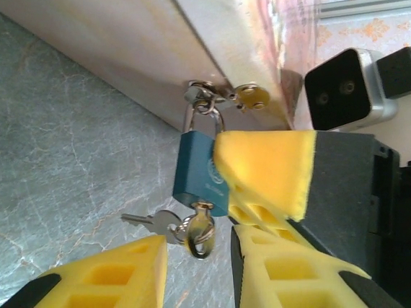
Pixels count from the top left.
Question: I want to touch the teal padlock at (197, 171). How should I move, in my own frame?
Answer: left: 0.0 in, up: 0.6 in, forward: 0.7 in

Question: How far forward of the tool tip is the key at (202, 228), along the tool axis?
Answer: 0.3 in

